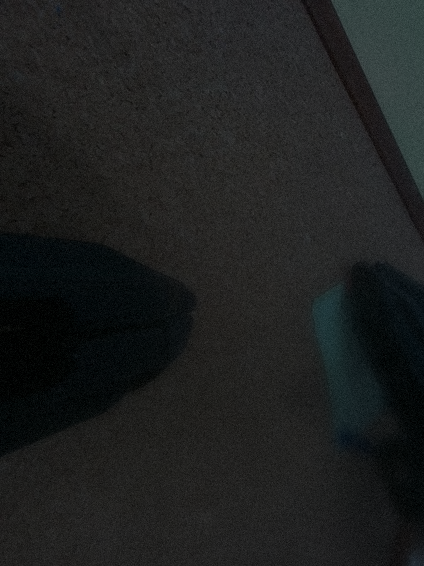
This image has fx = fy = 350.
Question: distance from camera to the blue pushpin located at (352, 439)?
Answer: 0.157 m.

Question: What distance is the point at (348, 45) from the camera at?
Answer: Roughly 0.167 m from the viewpoint.

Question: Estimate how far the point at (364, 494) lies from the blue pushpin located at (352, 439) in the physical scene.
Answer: Just about 0.041 m.

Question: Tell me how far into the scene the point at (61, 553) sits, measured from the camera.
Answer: 0.087 m from the camera.

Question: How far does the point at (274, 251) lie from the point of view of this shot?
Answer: Estimated at 0.136 m.

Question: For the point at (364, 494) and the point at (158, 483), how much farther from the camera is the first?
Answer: Close to 0.069 m.

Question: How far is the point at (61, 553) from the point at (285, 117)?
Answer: They're about 0.162 m apart.

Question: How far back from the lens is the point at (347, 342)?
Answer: Close to 0.164 m.

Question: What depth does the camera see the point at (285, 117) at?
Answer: 0.141 m.

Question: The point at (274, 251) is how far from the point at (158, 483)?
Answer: My estimate is 0.089 m.

